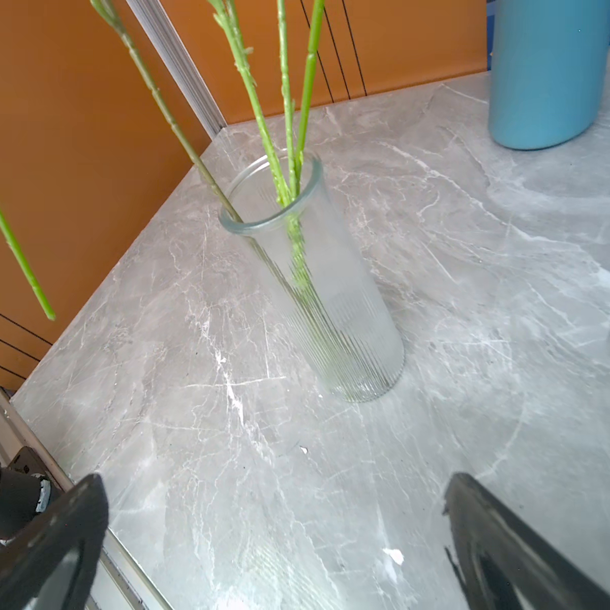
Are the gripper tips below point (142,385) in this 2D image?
yes
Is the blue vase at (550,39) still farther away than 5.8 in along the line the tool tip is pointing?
yes
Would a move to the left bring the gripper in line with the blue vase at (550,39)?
no
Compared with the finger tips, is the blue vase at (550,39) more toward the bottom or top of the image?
top
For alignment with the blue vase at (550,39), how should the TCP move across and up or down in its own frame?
right 9.8 in, up 5.5 in
